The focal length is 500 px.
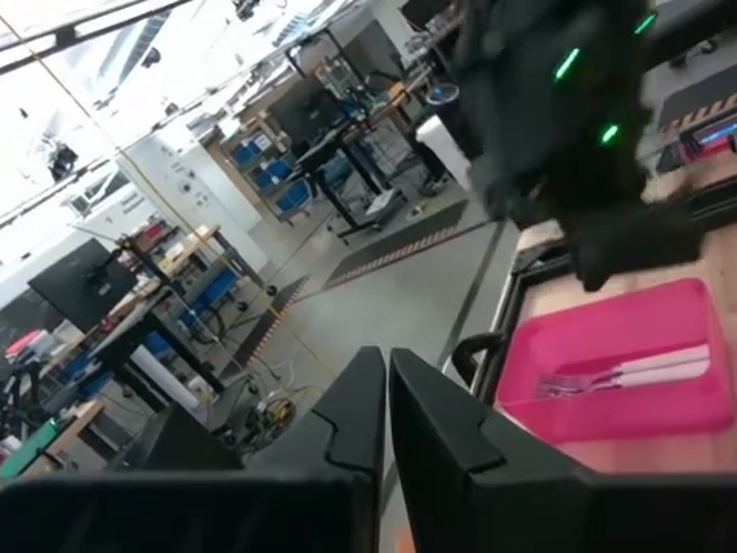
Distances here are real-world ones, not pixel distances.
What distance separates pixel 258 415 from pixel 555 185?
2.96m

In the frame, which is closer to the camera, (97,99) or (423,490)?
(423,490)

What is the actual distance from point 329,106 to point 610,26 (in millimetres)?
4423

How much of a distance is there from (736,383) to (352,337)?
2.85m

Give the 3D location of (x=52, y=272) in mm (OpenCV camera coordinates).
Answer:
(-1800, -22, 2718)

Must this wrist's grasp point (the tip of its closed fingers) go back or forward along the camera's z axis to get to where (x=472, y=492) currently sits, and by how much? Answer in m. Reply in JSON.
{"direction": "back", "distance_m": 0.053}

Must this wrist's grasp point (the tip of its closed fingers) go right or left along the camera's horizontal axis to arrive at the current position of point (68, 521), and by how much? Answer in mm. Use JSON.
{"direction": "left", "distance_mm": 25}

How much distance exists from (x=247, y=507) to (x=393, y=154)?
5.27m

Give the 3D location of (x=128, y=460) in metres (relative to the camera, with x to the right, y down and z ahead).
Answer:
(-1.117, 0.852, 2.227)

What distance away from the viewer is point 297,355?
11.604 ft

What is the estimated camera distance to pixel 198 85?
5100mm

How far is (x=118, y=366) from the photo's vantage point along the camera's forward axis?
305.5 cm

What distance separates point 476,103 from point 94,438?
10.030 ft

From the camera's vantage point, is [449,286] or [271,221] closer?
[449,286]

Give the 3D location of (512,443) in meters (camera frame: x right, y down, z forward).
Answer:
(0.018, 0.022, 0.065)

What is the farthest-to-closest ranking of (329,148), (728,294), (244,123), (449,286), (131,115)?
(244,123), (131,115), (329,148), (449,286), (728,294)

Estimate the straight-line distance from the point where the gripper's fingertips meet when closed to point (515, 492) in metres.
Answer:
0.06

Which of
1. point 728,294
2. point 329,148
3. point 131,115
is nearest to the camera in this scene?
point 728,294

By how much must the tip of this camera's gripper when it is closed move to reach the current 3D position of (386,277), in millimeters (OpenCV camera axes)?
(120, -14, 3594)

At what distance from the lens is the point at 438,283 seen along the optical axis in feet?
10.11

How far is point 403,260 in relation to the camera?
12.343 feet

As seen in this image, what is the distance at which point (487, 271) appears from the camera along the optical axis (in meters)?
2.81

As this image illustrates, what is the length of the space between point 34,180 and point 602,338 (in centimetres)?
543.9

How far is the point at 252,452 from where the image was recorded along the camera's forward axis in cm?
275.1

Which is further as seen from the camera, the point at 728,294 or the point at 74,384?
the point at 74,384

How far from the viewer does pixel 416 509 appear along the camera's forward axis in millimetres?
81

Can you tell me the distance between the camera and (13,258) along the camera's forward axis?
4.33 metres
